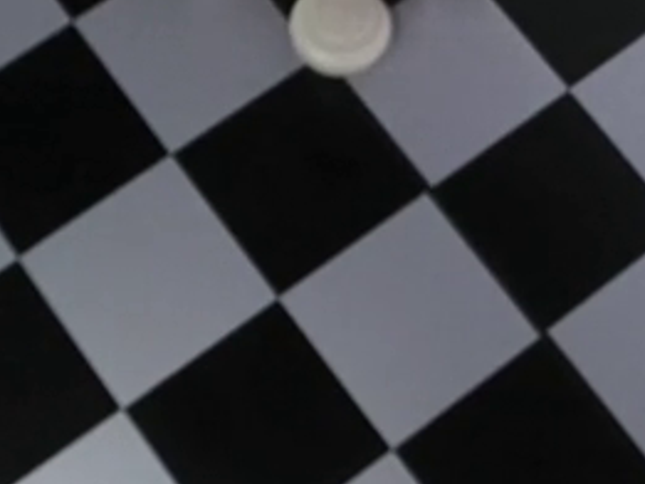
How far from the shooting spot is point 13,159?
0.215m

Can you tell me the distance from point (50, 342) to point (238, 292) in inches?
1.27

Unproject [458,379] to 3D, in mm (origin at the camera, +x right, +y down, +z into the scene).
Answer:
(22, 23, 208)

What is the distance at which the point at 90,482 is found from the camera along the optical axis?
0.660 ft

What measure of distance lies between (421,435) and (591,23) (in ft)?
0.269

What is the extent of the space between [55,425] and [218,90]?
0.212 feet

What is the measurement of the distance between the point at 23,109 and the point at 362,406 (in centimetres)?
7.8

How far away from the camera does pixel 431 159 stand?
21.8cm

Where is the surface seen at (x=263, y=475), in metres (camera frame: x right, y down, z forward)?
(-0.010, 0.038, 0.202)

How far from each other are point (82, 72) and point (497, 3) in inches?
3.00

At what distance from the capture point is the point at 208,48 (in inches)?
8.75

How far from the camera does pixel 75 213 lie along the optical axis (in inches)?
8.40

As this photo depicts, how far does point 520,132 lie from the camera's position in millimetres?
220

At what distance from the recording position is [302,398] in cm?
20.6

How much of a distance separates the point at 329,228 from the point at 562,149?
0.044m

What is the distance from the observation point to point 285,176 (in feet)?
0.710

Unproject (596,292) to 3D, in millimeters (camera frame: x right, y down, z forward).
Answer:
(47, 9, 213)

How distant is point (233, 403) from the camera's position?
0.674 feet
